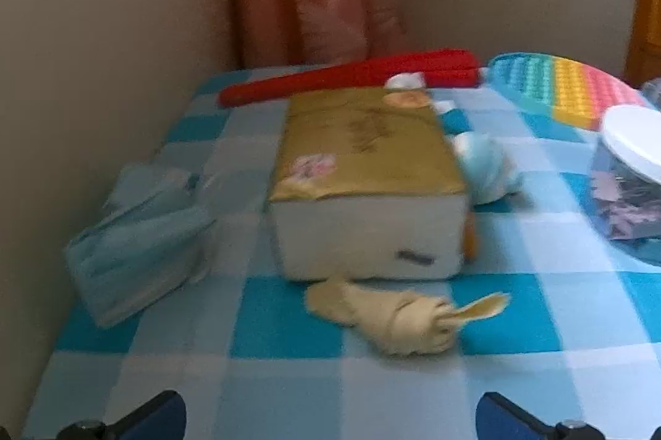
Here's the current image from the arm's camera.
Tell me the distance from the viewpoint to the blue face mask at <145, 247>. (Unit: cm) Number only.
22.3
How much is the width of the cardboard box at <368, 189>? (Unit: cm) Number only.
9.4
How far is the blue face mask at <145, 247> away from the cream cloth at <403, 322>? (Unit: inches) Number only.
5.3
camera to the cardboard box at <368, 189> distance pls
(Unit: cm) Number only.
21.1
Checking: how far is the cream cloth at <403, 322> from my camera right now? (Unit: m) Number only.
0.200
